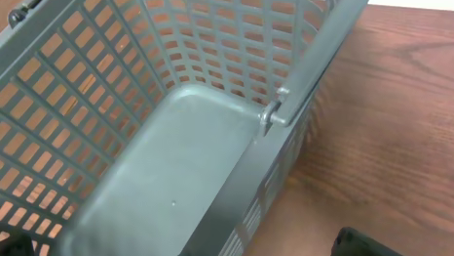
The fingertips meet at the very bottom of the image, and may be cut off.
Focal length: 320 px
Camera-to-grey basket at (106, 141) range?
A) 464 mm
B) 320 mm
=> A
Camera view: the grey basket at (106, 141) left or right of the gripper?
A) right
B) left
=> B
